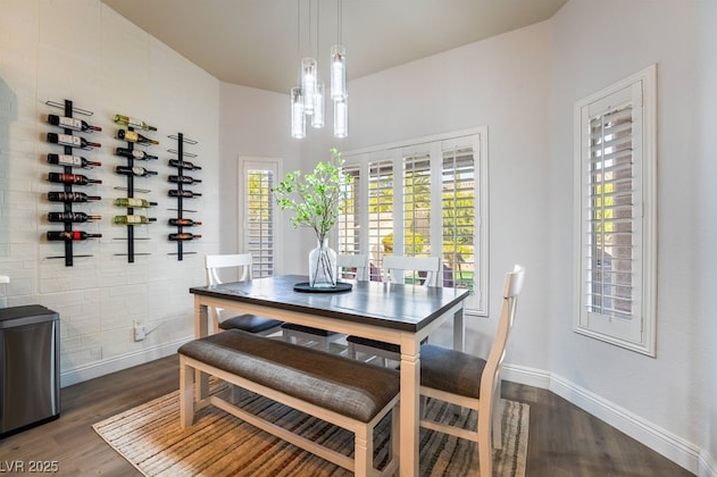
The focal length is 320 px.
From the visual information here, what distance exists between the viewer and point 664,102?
1.78m

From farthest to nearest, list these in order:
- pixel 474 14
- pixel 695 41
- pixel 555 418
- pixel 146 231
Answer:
pixel 146 231, pixel 474 14, pixel 555 418, pixel 695 41

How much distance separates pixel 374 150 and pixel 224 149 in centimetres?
172

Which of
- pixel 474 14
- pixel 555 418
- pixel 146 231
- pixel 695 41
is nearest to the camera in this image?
pixel 695 41

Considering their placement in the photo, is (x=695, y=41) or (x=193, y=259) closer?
(x=695, y=41)

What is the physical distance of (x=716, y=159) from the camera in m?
1.53

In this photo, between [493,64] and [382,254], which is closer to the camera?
[493,64]

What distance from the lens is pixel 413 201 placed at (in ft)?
10.1

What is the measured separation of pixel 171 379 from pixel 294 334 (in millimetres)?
1157

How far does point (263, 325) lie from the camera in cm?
245

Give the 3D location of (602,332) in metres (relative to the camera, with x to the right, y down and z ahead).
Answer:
(1.57, 0.60, 2.09)

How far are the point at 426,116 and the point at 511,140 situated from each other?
0.82 metres

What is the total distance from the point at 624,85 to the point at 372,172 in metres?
2.05

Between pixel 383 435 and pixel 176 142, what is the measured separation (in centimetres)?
317

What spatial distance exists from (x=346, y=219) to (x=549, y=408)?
2.38 meters

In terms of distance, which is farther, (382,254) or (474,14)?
(382,254)

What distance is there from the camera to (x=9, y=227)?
2182 mm

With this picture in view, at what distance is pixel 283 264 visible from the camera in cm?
387

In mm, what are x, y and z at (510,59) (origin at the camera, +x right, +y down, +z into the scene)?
(1249, -1467, 2664)

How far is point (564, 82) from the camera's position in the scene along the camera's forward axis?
240 cm

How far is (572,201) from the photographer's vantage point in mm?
2346

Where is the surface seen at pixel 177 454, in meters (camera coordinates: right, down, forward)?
(-0.95, 1.14, 1.71)

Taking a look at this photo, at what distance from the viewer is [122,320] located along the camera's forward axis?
281cm
